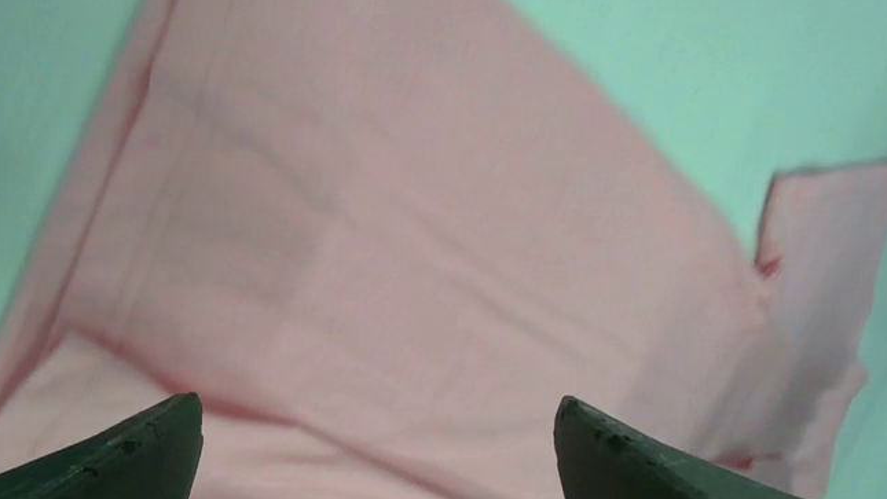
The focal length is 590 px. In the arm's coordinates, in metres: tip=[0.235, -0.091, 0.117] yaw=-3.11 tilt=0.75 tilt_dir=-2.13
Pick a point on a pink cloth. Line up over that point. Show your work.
Pink cloth: pixel (380, 244)
Going straight down, the gripper lands at: (257, 316)
Error right in the image: about 0.056 m
Error up in the image: about 0.026 m
Image right, in the arm's axes = (cos(yaw), sin(yaw)) = (cos(-3.11), sin(-3.11)) = (-1.000, -0.032)
Image up, in the arm's axes = (-sin(yaw), cos(yaw)) = (0.032, -1.000)
Move = error right * image right + error up * image up = 0.056 * (-1.000, -0.032) + 0.026 * (0.032, -1.000) = (-0.055, -0.028) m
New position = tip + move = (0.235, -0.091) + (-0.055, -0.028) = (0.180, -0.119) m
Distance to move = sqrt((-0.055)^2 + (-0.028)^2) = 0.062 m
Lined up before moving (within 0.02 m)? 0.062 >= 0.02, so no
